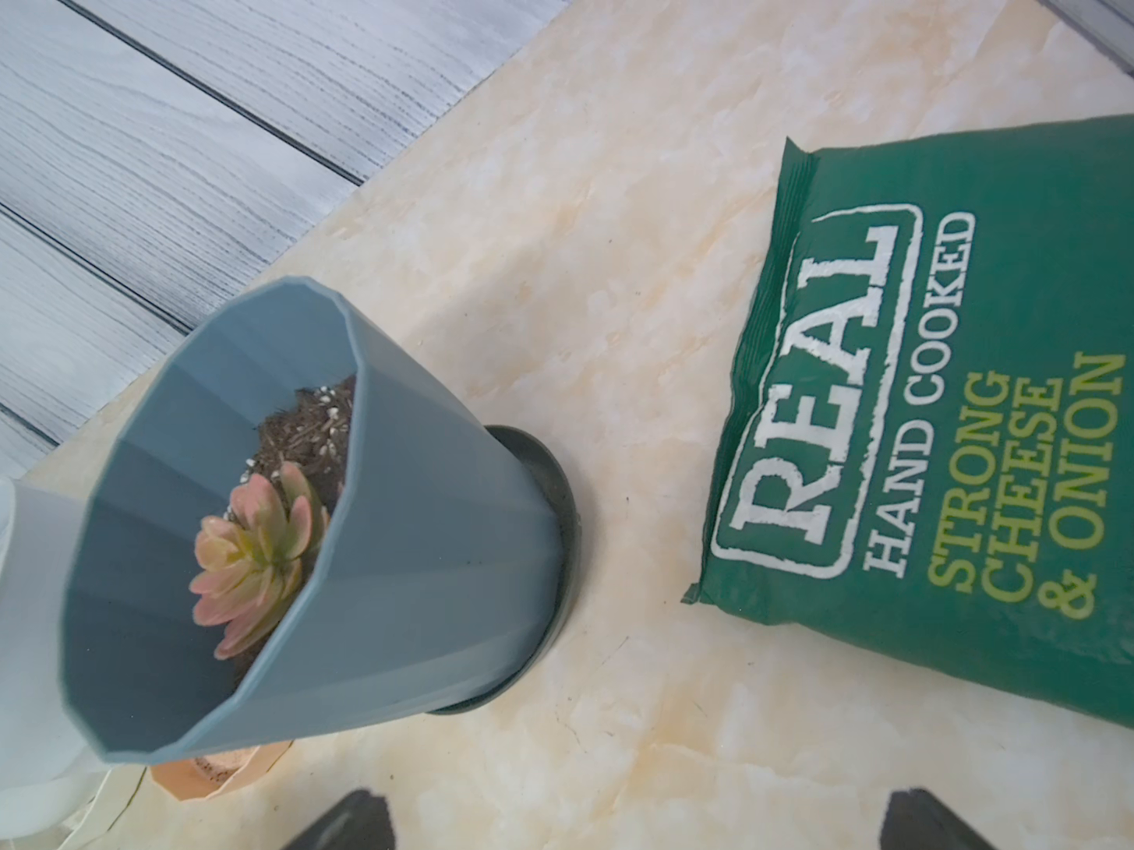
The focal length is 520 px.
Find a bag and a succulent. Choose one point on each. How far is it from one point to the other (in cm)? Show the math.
Bag: pixel (1052, 475), depth ~ 14.4 cm
Succulent: pixel (257, 547), depth ~ 16.7 cm
Gap across the image ~ 23.7 cm
Depth gap = 16.7 - 14.4 = 2.3 cm
Distance = sqrt(gap across the image**2 + depth gap**2) = sqrt(23.7**2 + 2.3**2) = 23.8 cm
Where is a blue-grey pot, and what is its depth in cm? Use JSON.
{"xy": [418, 618], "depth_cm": 15.3}
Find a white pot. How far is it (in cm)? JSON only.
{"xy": [29, 748], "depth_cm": 20.8}
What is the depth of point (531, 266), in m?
0.31
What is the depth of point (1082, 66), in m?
0.20
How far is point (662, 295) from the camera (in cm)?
25.8
